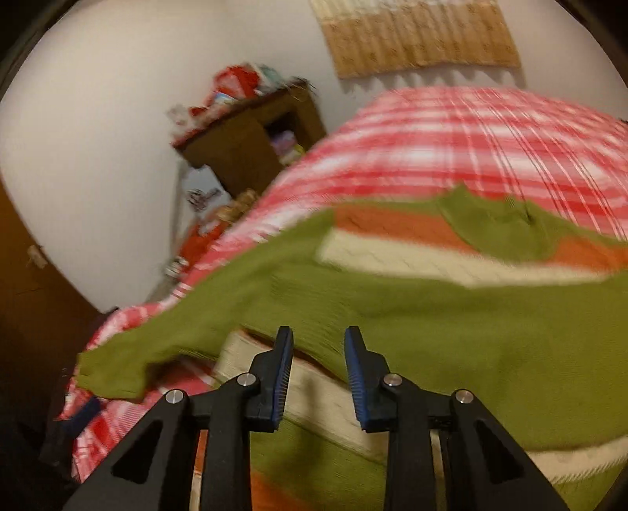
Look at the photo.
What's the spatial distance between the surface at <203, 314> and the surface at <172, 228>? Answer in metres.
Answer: Somewhere around 1.526 metres.
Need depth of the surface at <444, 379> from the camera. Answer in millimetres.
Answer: Depth: 110 millimetres.
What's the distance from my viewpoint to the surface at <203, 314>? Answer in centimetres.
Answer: The camera is 18.7 centimetres from the surface at <203, 314>.
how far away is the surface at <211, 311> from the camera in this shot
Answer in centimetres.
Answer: It's roughly 18.7 centimetres from the lens.
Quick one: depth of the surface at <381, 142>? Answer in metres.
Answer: That's 0.382 metres.
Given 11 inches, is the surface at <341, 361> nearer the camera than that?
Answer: Yes
